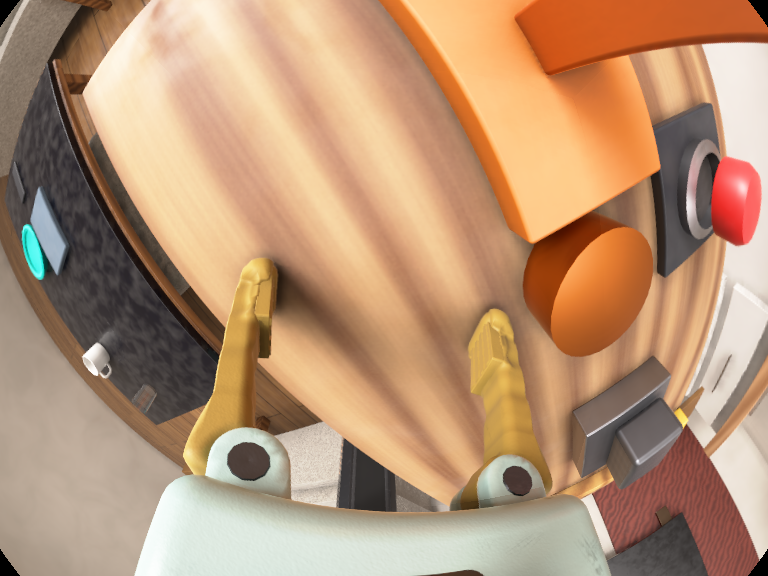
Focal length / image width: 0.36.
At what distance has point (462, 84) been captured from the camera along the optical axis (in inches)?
2.82

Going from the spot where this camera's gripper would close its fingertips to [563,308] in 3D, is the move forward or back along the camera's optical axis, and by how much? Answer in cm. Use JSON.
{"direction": "back", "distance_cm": 3.3}

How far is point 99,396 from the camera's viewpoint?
4.835 feet

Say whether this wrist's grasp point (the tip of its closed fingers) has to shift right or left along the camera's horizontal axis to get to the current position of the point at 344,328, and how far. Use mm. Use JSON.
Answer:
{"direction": "left", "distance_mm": 18}

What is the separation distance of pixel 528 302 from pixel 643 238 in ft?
0.23

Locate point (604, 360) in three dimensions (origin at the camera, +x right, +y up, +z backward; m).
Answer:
(0.170, -0.056, -0.164)

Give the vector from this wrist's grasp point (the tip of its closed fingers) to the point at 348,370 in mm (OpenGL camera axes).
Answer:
(-19, -37, -19)

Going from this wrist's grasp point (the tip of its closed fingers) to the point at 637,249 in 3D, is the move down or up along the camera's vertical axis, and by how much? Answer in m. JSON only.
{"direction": "up", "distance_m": 0.028}

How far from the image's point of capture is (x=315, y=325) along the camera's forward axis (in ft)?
0.46

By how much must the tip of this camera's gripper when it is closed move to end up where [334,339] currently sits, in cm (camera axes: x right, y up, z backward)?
(-2.4, -1.7, -0.9)

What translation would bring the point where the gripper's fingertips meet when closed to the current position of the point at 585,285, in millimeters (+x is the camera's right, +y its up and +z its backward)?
(87, 11, 38)

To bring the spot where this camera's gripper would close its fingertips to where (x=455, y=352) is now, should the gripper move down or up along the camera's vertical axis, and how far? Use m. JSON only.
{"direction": "down", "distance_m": 0.026}

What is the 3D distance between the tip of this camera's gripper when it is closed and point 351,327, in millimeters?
18

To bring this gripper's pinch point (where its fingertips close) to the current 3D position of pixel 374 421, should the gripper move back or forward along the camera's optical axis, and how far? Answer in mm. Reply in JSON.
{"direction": "forward", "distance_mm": 43}

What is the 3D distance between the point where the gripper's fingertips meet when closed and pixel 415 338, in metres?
0.03

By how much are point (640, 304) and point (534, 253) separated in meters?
0.07

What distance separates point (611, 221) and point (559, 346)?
2.49 inches

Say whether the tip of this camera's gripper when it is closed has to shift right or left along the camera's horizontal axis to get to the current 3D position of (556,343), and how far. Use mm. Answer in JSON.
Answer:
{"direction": "right", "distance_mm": 83}

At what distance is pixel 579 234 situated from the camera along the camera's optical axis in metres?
0.10

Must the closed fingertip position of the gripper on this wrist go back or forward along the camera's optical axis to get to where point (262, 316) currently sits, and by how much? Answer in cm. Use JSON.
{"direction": "back", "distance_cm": 4.5}
